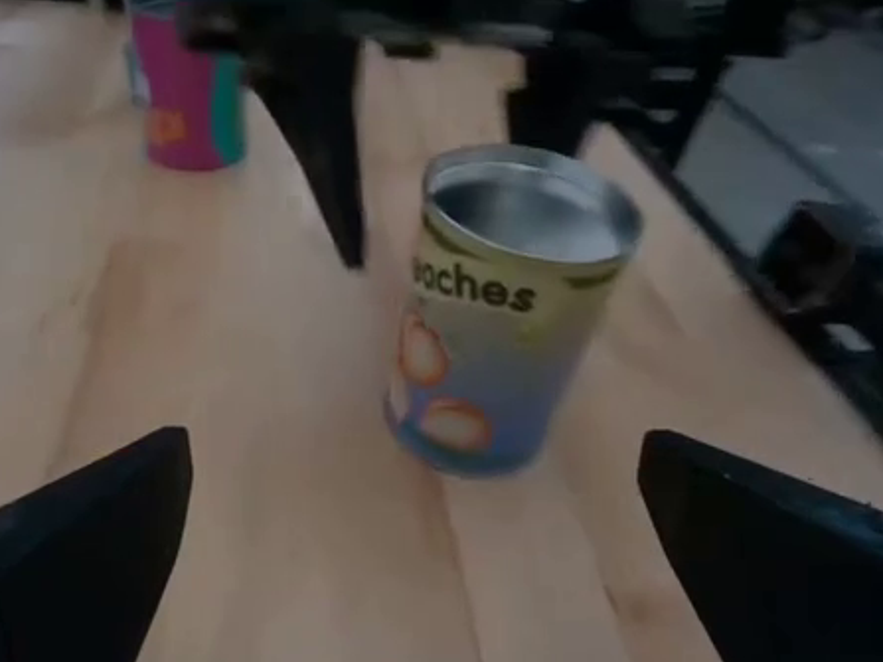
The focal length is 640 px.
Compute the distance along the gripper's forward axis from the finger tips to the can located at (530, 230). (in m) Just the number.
0.092
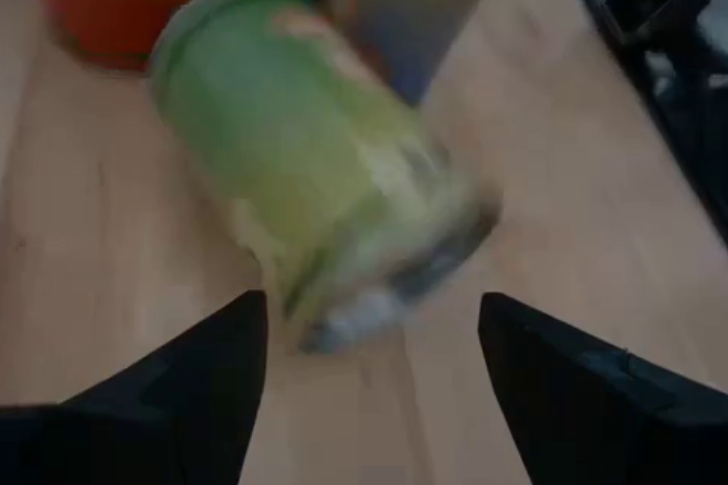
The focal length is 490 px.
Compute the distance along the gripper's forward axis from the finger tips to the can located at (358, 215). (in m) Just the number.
0.018
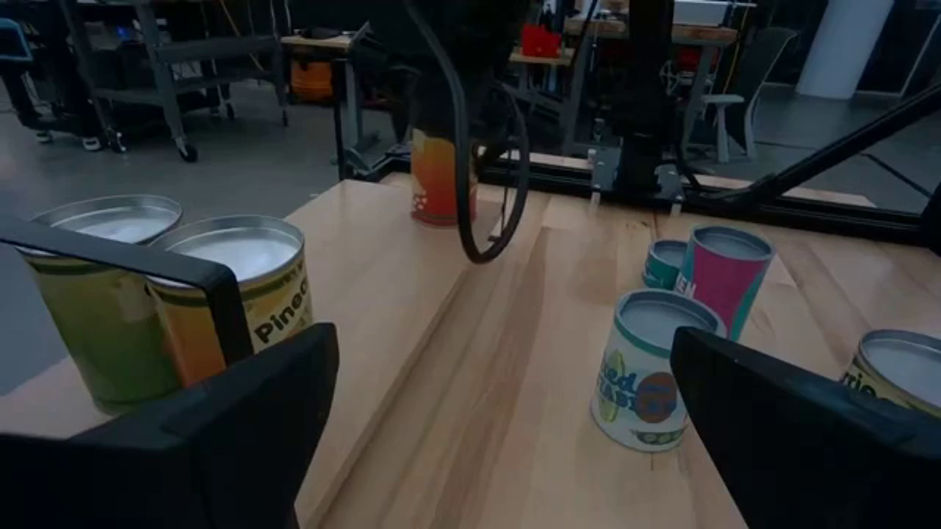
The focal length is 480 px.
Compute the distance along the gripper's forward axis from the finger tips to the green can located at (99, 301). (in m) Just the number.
0.100
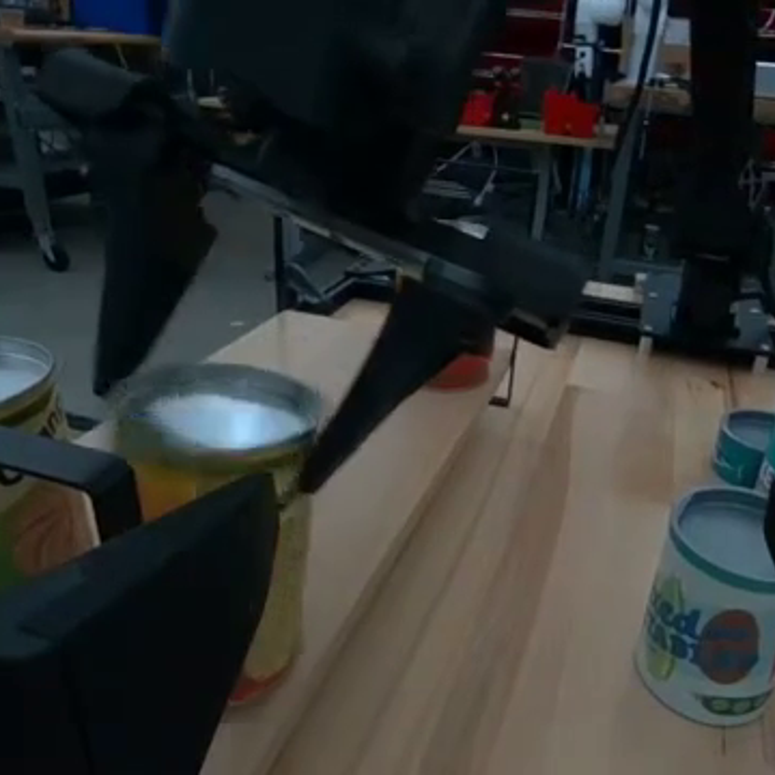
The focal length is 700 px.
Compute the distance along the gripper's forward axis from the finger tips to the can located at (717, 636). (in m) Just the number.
0.133
